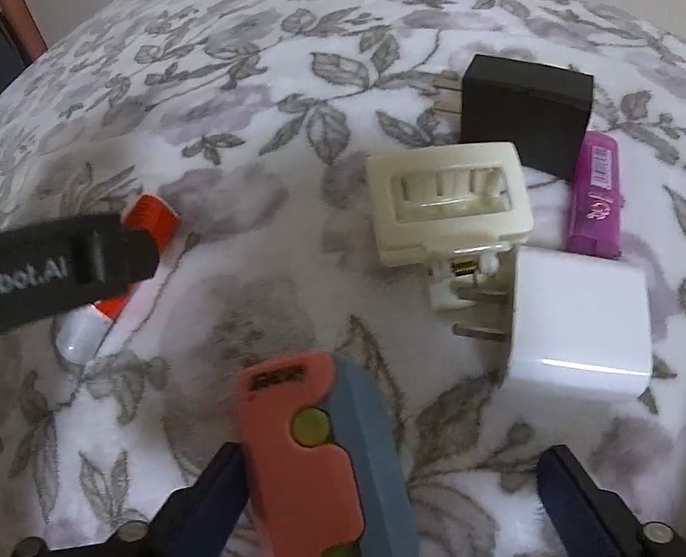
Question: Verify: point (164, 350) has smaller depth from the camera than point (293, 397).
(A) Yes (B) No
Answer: B

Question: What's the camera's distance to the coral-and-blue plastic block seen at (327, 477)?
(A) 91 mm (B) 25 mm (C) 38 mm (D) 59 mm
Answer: A

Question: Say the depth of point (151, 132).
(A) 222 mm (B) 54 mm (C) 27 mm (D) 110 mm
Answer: A

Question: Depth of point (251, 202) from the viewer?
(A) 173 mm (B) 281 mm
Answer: A

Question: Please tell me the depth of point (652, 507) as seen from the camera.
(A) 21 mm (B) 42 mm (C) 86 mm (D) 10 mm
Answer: C

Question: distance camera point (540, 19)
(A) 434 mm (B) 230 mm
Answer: B

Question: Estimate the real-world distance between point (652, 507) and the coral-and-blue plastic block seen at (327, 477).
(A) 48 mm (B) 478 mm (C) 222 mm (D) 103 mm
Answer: D

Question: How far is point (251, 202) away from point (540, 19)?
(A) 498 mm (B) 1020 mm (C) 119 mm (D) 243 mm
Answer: D

